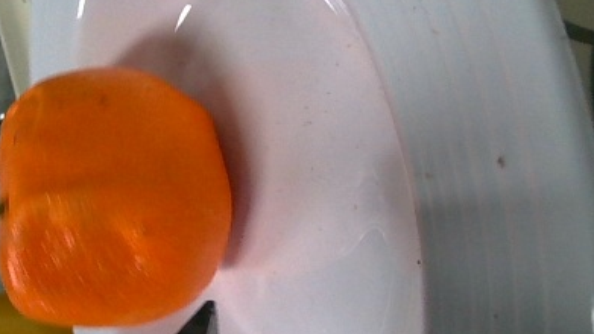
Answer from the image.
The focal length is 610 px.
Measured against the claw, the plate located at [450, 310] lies right.
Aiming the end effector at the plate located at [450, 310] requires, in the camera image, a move up.
